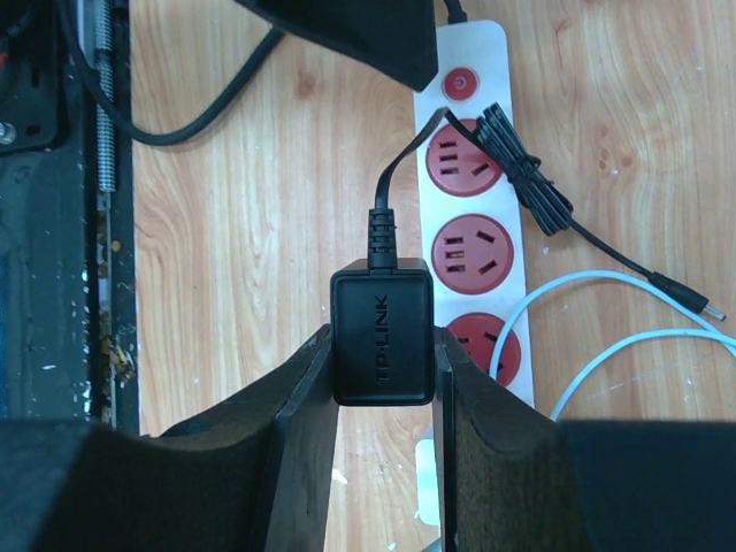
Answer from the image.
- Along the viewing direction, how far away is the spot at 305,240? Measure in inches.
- 10.9in, roughly.
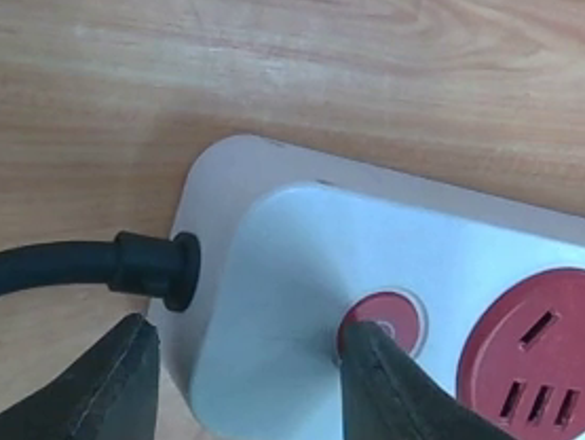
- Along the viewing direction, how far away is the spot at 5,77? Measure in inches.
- 5.8in, roughly.
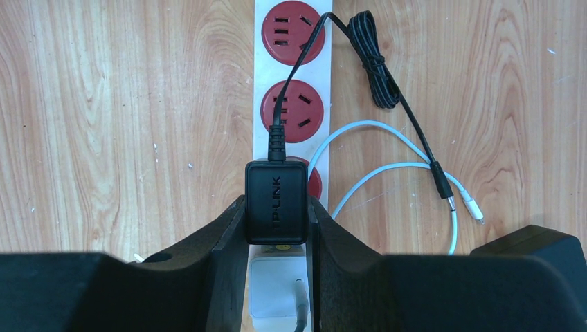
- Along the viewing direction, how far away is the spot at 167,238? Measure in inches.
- 7.9in, roughly.
